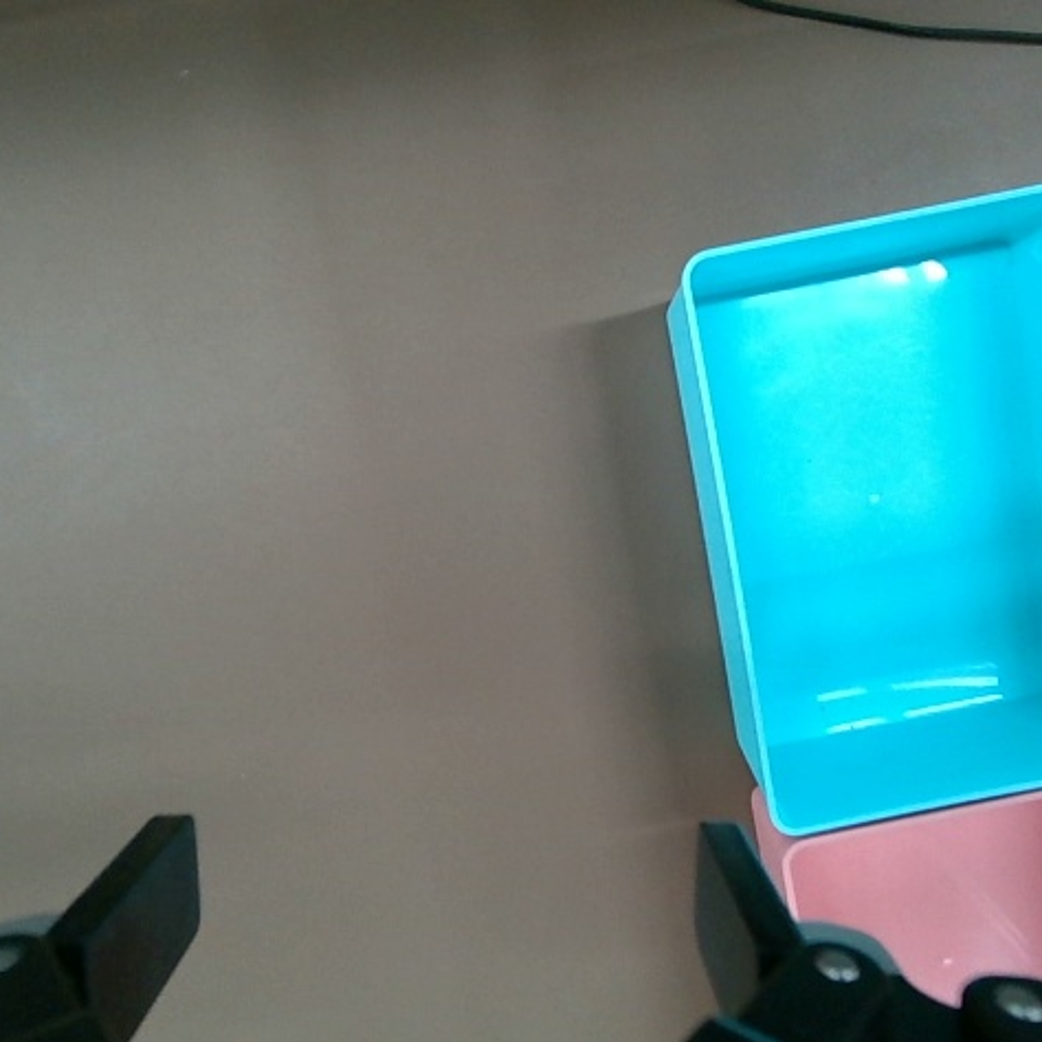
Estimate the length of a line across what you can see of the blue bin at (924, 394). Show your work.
Physical span: about 32.1 cm
Opposite edges: (899, 214), (996, 795)
Apparent span = sqrt((996 - 899)^2 + (795 - 214)^2) = 589 px
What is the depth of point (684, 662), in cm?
56.2
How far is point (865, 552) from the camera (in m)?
0.554
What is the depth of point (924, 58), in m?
0.521
